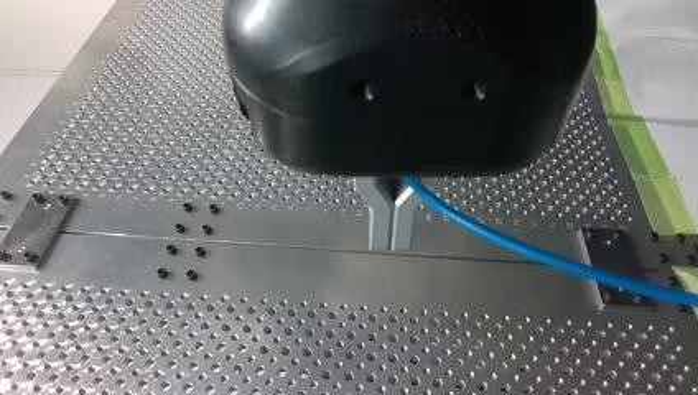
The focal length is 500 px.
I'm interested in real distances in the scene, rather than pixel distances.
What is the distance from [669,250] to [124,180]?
2.061 ft

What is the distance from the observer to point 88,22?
83.3cm

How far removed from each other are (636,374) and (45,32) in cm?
94.8

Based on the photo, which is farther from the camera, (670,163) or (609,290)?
(670,163)

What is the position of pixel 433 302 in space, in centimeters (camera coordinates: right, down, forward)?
(7.9, 8.9, 50.2)

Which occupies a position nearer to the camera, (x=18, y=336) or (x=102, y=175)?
(x=18, y=336)

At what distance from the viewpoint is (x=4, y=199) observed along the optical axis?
576 mm

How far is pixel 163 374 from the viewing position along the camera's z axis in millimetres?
449

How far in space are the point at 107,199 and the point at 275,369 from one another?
0.966 feet

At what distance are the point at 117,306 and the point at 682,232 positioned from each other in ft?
2.003

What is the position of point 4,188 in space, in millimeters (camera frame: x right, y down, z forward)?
(-412, -29, 589)

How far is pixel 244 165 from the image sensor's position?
622 mm

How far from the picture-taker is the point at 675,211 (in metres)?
0.589

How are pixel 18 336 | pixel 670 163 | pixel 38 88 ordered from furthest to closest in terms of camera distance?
pixel 38 88
pixel 670 163
pixel 18 336

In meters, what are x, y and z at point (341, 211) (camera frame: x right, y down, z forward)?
(-0.015, -0.002, 0.578)

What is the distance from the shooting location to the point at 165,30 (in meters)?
0.820

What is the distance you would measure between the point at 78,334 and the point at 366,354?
27.1 centimetres

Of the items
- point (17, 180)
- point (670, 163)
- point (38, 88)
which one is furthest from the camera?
point (38, 88)

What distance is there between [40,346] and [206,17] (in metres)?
0.598

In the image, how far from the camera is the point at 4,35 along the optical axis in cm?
80.5

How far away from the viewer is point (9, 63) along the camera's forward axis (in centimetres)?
75.5

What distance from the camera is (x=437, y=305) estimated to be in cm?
50.0

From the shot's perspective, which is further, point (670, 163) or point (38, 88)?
point (38, 88)
